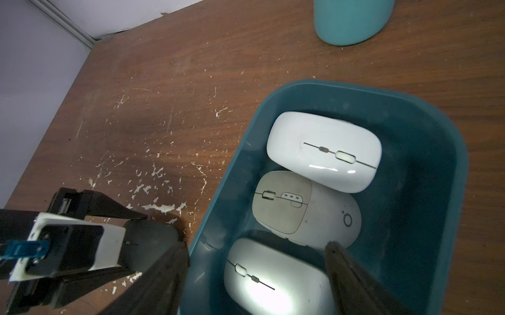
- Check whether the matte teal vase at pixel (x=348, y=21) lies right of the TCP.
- yep
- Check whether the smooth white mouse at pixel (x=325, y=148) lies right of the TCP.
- yep
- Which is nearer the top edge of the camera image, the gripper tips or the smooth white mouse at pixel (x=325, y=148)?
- the smooth white mouse at pixel (x=325, y=148)
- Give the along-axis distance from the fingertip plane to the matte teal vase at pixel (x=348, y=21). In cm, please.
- ~20.0 cm
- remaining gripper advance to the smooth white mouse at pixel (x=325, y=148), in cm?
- ~8.2 cm
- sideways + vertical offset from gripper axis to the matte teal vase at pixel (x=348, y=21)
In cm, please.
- right by 11.4 cm and up by 12.6 cm
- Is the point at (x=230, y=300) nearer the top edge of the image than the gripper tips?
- nope
